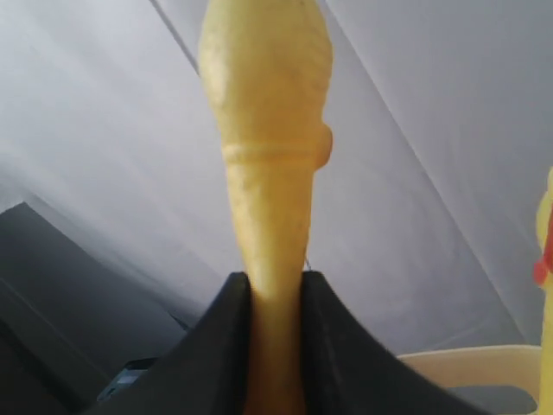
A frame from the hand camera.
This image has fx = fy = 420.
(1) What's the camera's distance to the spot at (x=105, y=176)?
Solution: 536 millimetres
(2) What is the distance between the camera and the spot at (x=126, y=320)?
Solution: 1000 millimetres
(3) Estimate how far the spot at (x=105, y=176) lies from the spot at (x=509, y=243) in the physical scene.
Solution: 450 millimetres
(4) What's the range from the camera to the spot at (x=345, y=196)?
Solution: 408 millimetres
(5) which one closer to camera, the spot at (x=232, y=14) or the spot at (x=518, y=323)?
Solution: The spot at (x=232, y=14)
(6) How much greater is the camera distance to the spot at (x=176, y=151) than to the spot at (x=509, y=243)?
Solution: 91 millimetres
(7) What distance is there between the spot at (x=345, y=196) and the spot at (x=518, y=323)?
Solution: 206 millimetres
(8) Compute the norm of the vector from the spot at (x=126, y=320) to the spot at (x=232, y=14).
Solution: 1019 millimetres
